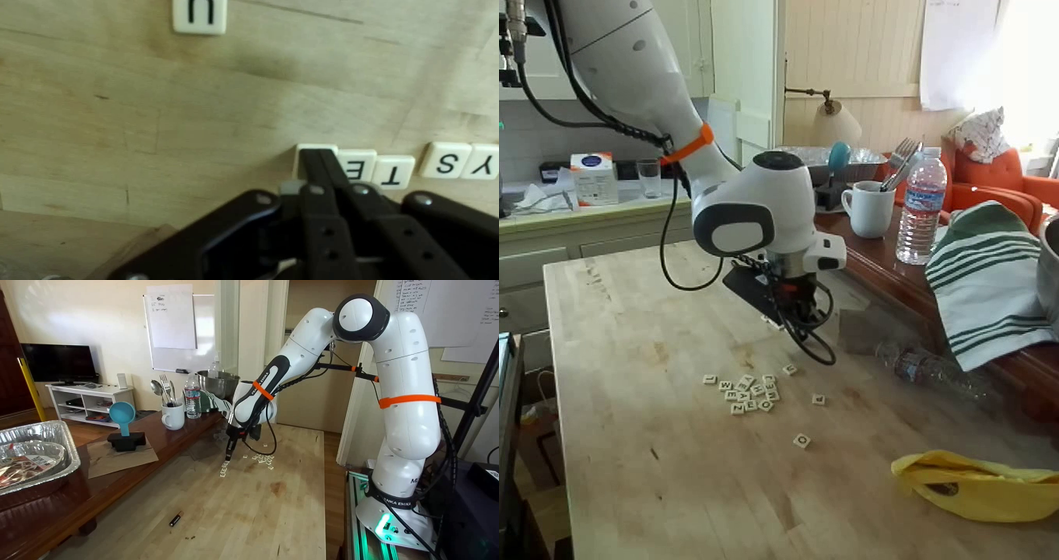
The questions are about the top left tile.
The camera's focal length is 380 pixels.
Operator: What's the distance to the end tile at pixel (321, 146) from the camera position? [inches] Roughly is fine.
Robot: around 7 in
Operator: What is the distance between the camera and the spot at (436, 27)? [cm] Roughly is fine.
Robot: around 14 cm
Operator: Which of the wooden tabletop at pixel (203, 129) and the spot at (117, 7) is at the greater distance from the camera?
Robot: the wooden tabletop at pixel (203, 129)
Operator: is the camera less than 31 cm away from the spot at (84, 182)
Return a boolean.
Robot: true
